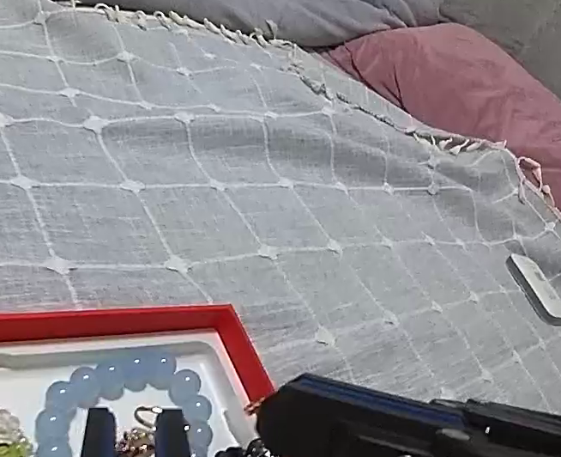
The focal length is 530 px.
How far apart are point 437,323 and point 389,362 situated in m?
0.09

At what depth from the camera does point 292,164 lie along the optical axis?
1.533 ft

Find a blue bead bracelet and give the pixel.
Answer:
(147,374)

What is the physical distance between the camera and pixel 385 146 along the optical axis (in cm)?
59.4

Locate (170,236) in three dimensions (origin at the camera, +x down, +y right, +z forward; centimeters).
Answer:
(0.5, -6.7, 31.8)

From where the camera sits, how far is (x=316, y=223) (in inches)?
16.34

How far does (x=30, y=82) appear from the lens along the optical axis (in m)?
0.38

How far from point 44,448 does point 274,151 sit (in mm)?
348

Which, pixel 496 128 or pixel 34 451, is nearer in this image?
pixel 34 451

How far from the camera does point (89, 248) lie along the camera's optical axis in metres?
0.28

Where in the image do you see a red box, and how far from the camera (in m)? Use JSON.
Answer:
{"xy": [1, 326], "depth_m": 0.154}

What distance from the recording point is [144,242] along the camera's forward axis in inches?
11.95

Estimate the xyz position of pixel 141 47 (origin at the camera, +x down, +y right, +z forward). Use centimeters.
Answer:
(-18.7, -13.3, 50.6)

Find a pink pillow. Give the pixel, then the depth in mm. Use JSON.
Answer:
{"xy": [481, 97], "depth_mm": 796}

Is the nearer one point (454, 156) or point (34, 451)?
point (34, 451)

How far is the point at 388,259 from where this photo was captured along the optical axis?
0.43 metres

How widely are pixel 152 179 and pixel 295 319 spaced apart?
13.5cm

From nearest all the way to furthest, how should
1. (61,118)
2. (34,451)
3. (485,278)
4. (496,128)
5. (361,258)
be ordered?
1. (34,451)
2. (61,118)
3. (361,258)
4. (485,278)
5. (496,128)

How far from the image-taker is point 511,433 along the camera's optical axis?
141 millimetres

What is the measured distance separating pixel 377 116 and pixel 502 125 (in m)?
0.22
